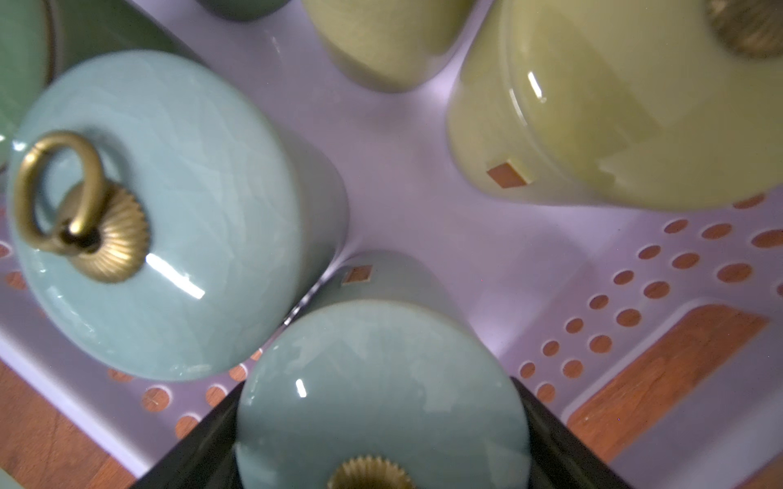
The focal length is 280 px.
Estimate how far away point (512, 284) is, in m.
0.149
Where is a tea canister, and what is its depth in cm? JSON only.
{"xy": [189, 206], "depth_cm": 6.0}
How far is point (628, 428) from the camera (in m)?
0.156
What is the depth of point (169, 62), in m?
0.063
